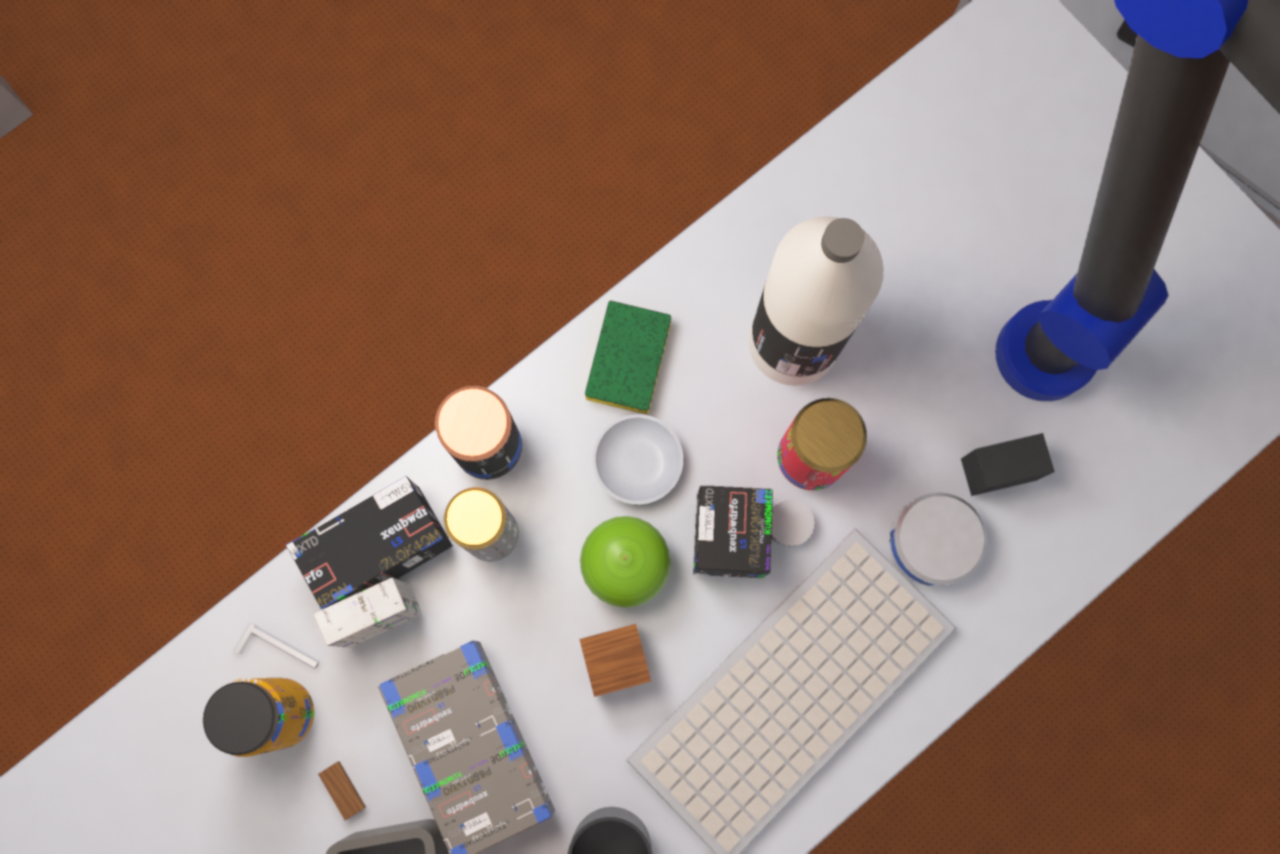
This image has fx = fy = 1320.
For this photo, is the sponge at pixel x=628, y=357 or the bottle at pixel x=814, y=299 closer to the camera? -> bottle
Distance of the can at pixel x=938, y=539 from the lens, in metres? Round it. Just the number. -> 1.2
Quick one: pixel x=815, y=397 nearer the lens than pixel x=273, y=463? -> Yep.
